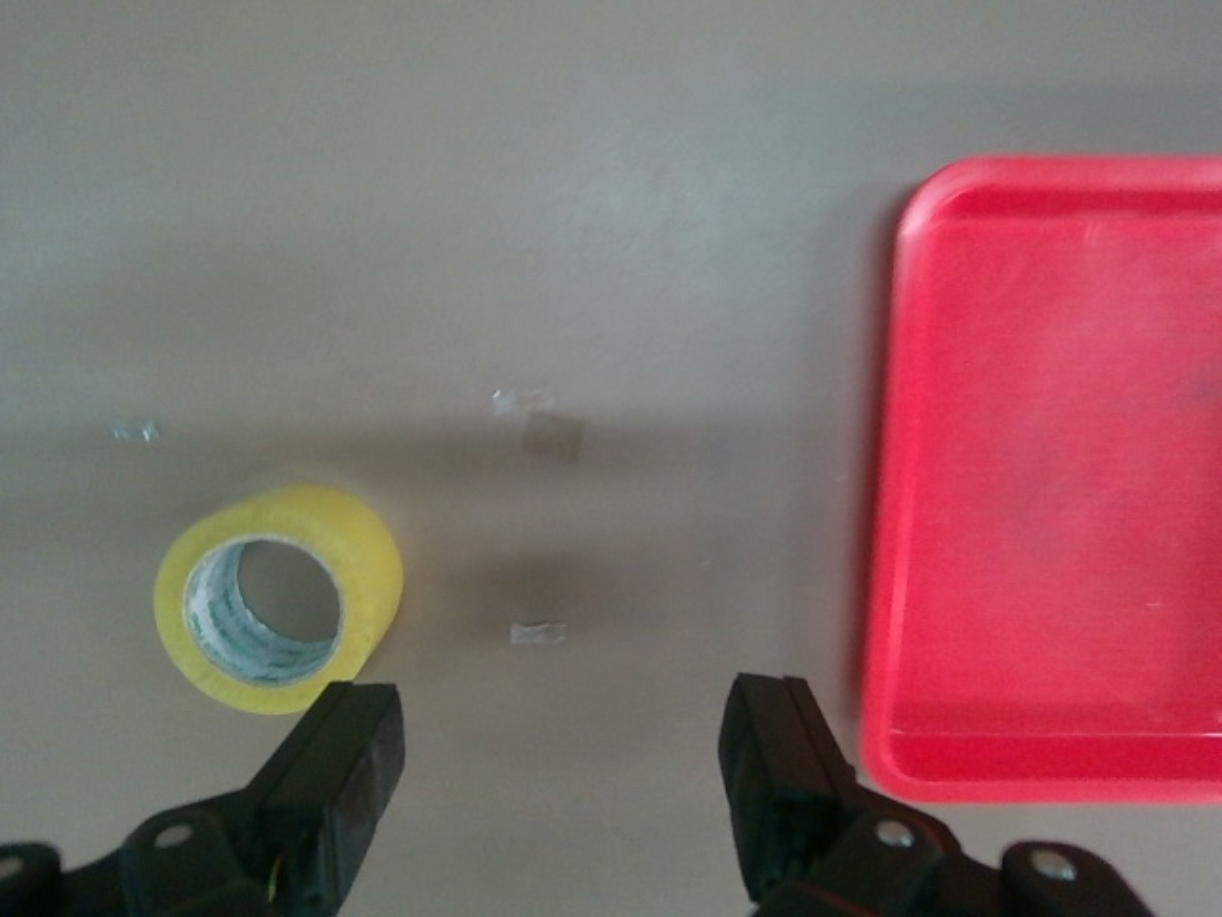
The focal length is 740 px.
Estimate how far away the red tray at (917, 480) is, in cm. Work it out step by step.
Physical size ≈ 33.3 cm
Edge pixels: (1040, 157), (1040, 801)
Size in pixels = 801 − 157 = 644 px
Distance from the camera = focal length × physical size ÷ size in pixels = 740 × 33.3 ÷ 644 = 38.3 cm
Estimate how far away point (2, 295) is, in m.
0.376
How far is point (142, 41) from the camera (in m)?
0.352
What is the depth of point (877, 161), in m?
0.360
